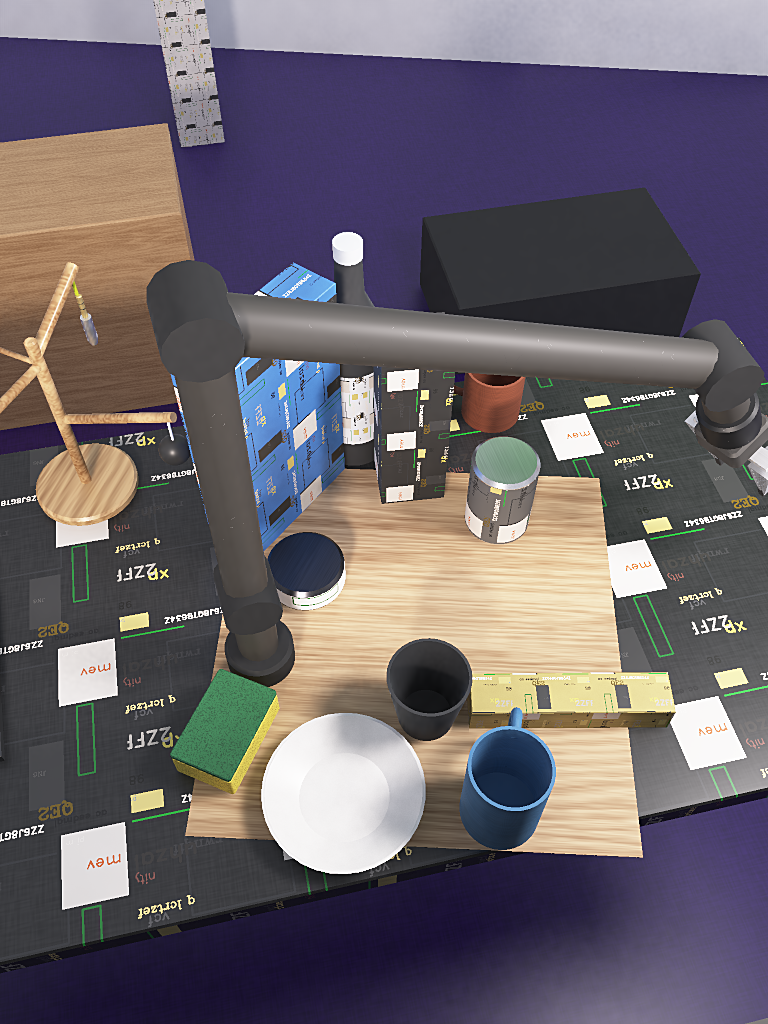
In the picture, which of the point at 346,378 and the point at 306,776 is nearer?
the point at 306,776

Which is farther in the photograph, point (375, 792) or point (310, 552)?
point (310, 552)

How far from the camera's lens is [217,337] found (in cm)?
59.0

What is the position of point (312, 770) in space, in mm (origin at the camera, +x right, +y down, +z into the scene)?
(-69, 251, 911)

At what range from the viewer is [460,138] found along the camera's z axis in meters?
3.100

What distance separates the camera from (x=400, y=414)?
98.6 cm

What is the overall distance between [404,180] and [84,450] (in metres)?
2.108

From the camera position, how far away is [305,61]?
3.388 m

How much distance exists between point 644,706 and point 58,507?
68.2 cm

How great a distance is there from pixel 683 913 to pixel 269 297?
1.476 m

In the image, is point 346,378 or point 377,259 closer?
point 346,378

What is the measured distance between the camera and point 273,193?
291.9 cm

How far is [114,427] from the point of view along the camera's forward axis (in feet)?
7.684

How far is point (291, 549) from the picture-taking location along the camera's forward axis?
102.7cm

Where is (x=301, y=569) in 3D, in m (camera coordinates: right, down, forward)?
(-0.089, 0.062, 1.012)

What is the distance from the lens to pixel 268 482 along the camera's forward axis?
0.995 m

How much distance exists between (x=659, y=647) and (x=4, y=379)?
175.2 centimetres
